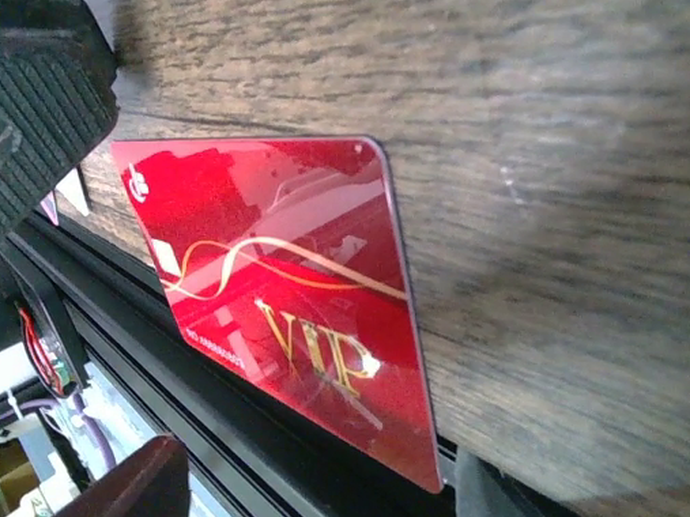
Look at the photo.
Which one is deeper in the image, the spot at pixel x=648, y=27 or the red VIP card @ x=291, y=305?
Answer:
the red VIP card @ x=291, y=305
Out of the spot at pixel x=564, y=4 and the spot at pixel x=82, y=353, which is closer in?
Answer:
the spot at pixel x=564, y=4
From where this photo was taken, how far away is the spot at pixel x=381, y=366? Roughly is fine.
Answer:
8 centimetres
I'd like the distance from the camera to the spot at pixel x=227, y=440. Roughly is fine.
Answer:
15 centimetres
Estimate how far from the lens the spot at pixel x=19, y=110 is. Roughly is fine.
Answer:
8 centimetres
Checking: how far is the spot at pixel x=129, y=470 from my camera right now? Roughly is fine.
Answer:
8 centimetres
